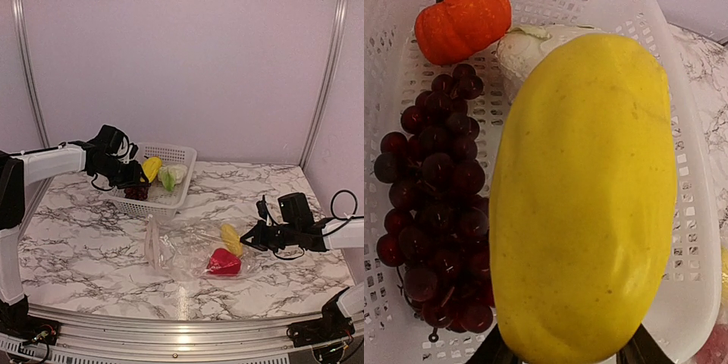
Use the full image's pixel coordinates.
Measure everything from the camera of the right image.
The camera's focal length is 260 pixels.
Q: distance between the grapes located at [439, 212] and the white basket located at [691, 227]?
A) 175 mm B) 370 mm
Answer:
A
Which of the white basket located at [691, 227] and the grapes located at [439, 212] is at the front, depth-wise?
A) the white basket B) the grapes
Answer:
B
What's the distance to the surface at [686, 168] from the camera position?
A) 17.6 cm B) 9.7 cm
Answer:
A
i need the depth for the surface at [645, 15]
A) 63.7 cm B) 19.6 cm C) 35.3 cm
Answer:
B
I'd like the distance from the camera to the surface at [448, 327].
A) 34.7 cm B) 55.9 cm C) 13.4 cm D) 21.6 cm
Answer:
C
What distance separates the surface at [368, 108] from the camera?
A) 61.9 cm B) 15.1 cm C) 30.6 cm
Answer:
B
